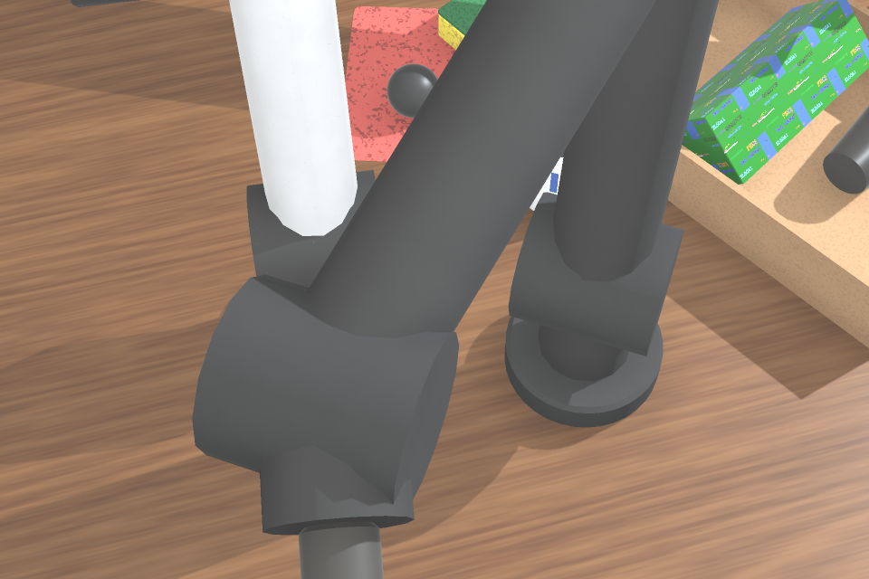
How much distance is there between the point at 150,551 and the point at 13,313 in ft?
0.888

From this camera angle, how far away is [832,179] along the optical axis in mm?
1194

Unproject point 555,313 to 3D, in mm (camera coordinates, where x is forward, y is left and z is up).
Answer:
(972, -92, -18)

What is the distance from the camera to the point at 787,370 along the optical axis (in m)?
1.112

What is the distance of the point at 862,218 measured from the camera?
46.84 inches

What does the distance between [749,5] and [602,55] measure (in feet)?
2.384

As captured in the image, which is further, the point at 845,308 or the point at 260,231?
the point at 845,308

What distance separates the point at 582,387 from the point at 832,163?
33.4 cm

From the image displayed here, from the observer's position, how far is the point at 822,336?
1129mm

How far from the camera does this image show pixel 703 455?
1.071 meters

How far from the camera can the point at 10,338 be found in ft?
3.742

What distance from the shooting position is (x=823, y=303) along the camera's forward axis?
1.130m

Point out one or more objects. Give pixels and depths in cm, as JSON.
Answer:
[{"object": "ball", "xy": [410, 88], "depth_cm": 122.2}]

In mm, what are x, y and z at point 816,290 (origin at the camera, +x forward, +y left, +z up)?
(1125, -336, -1)

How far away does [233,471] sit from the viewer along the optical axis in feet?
3.512

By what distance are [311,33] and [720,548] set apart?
520 mm

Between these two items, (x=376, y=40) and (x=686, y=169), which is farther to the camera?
(x=376, y=40)
